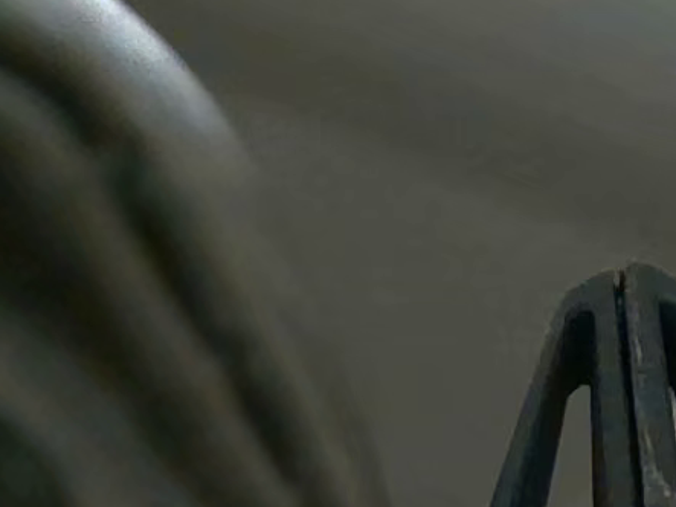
- Quick one: depth of the spot at pixel (606, 121)?
- Roughly 30.1 cm.
- Which is closer to the camera if you compare the spot at pixel (624, 19) and the spot at pixel (524, 170)?
- The spot at pixel (524, 170) is in front.
- what's the real distance the spot at pixel (597, 37) to the spot at pixel (533, 23)
- 2.2 cm or so.
- Determine the distance from the spot at pixel (377, 71) to the spot at pixel (624, 19).
- About 9.1 cm.
- How far into the scene is the spot at pixel (533, 23), counting from the camera?
- I'd estimate 33.7 cm.
- Give me the depth of the spot at pixel (597, 37).
- It's 33.1 cm away.
- What's the distance from my viewpoint to the spot at pixel (377, 71)?
- Around 32.5 cm.
